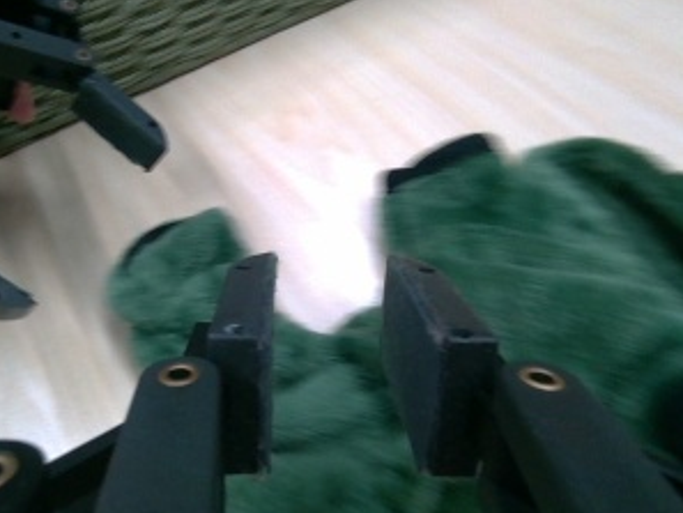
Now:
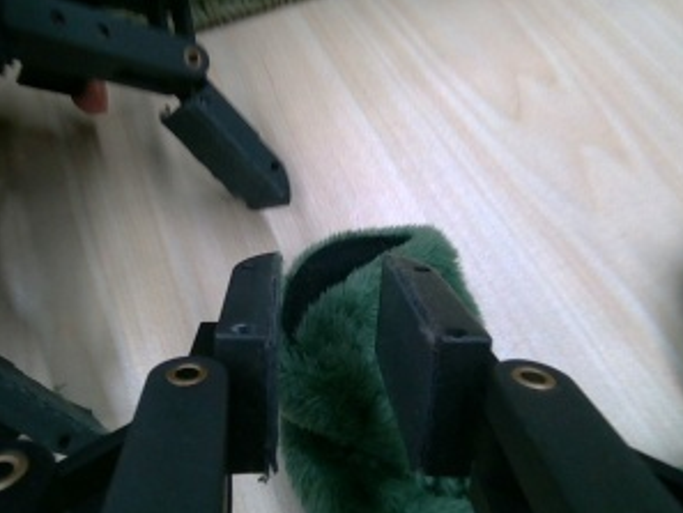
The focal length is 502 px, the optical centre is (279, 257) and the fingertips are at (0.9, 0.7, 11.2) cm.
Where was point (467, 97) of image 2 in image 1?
[254, 131]
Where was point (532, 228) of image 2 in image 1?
[294, 202]
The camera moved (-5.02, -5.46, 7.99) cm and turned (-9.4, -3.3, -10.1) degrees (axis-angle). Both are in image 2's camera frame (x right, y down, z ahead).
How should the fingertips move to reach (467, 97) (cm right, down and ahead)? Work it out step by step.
In image 1: (254, 131)
Lens distortion: small
Corrected for the turn = (254, 131) rotated by (9.4, 3.3, 10.1) degrees = (314, 39)
Disparity in x = 314 - 467 = -153 px
Pixels from centre = 314 - 279 = 35 px
Depth = (focal length * move right - pixels from centre * move ahead) / disparity = (502 * (-5.02) - 35 * 7.99) / (-153) = (-2520.04 - 279.65) / (-153) = -2799.69 / (-153) = 18.3 cm
Right of the camera = (x - centre x) * depth / focal length = (467 - 279) * 18.3 / 502 = 6.9 cm
Down from the camera = (y - centre y) * depth / focal length = (97 - 257) * 18.3 / 502 = -5.8 cm
Offset = (right, down, depth) - fingertips = (6.9, -5.8, 18.3) - (0.9, 0.7, 11.2) = (6.0, -6.5, 7.1) cm
Is that point where the fingertips would close? no
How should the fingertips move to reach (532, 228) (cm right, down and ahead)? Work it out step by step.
In image 1: (294, 202)
Lens distortion: small
Corrected for the turn = (294, 202) rotated by (9.4, 3.3, 10.1) degrees = (341, 123)
Disparity in x = 341 - 532 = -191 px
Pixels from centre = 341 - 279 = 62 px
Depth = (focal length * move right - pixels from centre * move ahead) / disparity = (502 * (-5.02) - 62 * 7.99) / (-191) = (-2520.04 - 495.38) / (-191) = -3015.42 / (-191) = 15.8 cm
Right of the camera = (x - centre x) * depth / focal length = (532 - 279) * 15.8 / 502 = 8.0 cm
Down from the camera = (y - centre y) * depth / focal length = (228 - 257) * 15.8 / 502 = -0.9 cm
Offset = (right, down, depth) - fingertips = (8.0, -0.9, 15.8) - (0.9, 0.7, 11.2) = (7.1, -1.6, 4.6) cm
Is that point where the fingertips would close? no
